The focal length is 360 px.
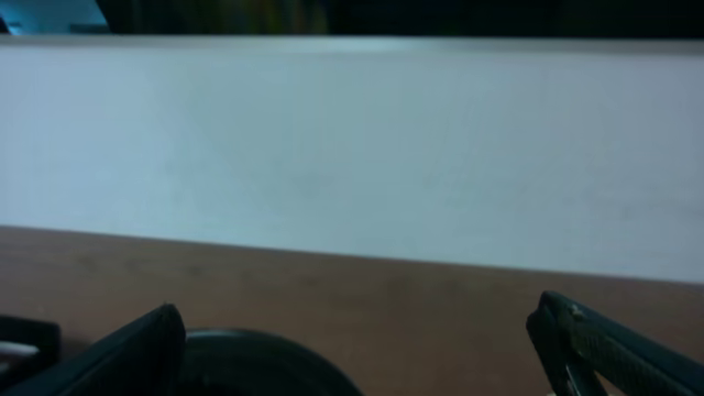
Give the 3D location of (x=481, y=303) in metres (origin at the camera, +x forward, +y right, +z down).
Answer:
(0.509, 0.190, 0.152)

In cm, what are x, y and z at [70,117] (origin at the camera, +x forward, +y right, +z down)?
(63.9, -50.3, -14.4)

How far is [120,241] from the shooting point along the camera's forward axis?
675 millimetres

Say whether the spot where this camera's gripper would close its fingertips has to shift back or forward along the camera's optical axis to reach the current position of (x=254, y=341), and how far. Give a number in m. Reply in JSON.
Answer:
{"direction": "forward", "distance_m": 0.304}

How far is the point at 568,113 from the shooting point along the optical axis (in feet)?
1.788

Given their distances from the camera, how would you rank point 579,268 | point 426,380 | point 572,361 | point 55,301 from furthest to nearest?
point 579,268
point 55,301
point 426,380
point 572,361

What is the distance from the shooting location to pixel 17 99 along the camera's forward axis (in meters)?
0.643

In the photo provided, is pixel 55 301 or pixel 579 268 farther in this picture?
pixel 579 268

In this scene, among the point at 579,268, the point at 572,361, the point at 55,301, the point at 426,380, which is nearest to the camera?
the point at 572,361

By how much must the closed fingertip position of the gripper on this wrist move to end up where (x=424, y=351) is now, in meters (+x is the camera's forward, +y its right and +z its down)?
(0.318, 0.087, 0.145)

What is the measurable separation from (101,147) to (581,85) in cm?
81.5

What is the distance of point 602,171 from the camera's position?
0.566 meters

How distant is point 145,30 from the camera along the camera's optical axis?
650 millimetres

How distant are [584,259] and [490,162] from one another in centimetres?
24.5

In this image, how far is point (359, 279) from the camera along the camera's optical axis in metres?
0.563

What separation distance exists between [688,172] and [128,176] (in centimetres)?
94.6

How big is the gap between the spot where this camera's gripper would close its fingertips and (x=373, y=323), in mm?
389

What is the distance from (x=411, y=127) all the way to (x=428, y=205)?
137mm

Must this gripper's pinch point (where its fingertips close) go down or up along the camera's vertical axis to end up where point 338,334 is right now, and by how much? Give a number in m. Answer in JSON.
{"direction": "down", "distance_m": 0.135}

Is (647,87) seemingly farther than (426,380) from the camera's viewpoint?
Yes

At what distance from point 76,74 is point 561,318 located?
78.2 centimetres

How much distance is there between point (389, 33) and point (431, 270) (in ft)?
1.315

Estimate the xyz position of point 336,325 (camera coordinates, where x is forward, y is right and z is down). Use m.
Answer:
(0.456, -0.016, 0.164)

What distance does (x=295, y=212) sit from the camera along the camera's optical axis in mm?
642

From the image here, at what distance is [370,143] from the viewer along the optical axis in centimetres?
59.1

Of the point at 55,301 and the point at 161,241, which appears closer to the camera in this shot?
the point at 55,301

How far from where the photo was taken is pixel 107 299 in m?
0.495
